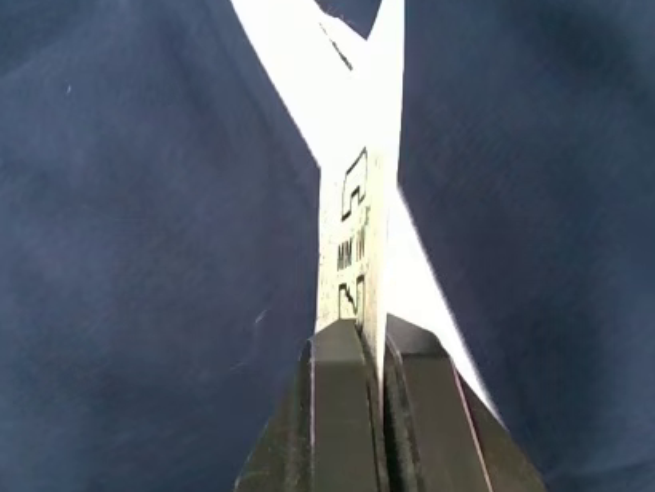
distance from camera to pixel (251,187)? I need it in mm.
Close to 140 mm.

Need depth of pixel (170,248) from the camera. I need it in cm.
13.9 cm from the camera.

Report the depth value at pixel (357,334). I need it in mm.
Depth: 84 mm.

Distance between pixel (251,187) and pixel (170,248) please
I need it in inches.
It comes to 0.9 in.

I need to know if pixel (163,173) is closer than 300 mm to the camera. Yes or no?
Yes

